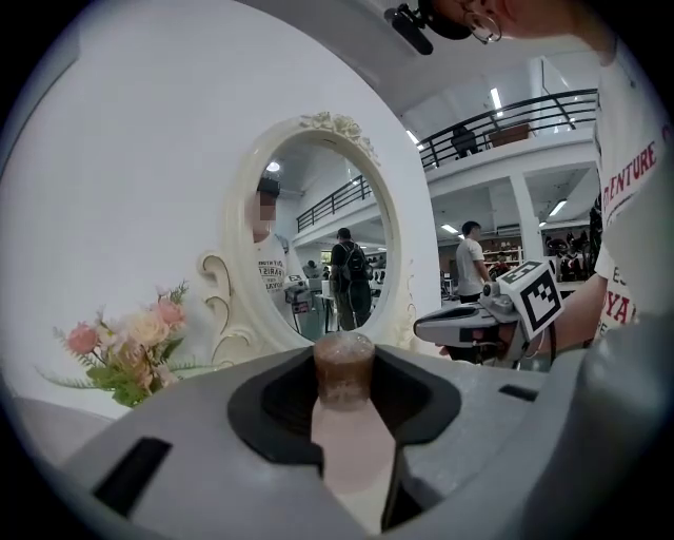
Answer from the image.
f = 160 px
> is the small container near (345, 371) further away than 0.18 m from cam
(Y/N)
N
